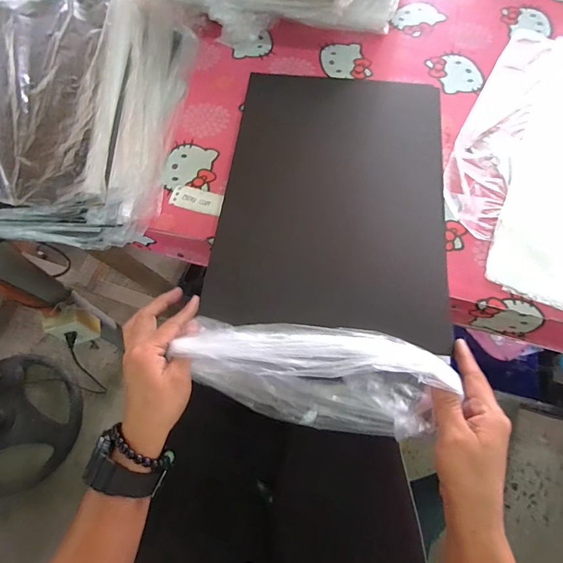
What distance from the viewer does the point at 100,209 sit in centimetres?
43.8

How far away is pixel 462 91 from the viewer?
53.9 centimetres

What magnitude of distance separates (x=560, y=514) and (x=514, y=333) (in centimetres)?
99.3

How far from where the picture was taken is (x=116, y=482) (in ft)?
1.01

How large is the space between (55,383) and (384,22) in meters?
1.34

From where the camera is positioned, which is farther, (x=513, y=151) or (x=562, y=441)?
(x=562, y=441)

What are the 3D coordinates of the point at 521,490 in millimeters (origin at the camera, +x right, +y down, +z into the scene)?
(688, 600, 1076)

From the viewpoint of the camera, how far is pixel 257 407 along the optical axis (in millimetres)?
380

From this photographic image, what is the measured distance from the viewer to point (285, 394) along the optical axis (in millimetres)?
366

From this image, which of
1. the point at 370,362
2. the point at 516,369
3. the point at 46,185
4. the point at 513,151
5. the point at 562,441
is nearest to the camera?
the point at 370,362

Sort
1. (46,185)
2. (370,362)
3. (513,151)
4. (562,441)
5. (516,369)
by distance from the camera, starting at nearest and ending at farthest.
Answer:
1. (370,362)
2. (46,185)
3. (513,151)
4. (516,369)
5. (562,441)

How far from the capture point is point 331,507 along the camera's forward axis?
45.1 cm

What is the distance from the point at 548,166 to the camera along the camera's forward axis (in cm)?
47.2

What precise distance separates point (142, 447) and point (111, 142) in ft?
1.15

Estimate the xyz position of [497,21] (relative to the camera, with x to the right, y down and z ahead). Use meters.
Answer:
(0.340, -0.410, 0.592)

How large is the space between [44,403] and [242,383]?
3.809ft

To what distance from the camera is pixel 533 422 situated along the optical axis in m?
1.13

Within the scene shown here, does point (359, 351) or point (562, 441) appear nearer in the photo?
point (359, 351)

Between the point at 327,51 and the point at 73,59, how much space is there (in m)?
0.36

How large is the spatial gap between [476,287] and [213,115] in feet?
1.36

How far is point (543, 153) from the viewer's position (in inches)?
18.96

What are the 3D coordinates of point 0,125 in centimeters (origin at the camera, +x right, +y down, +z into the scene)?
(-34.7, -19.3, 46.4)

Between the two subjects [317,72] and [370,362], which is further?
[317,72]
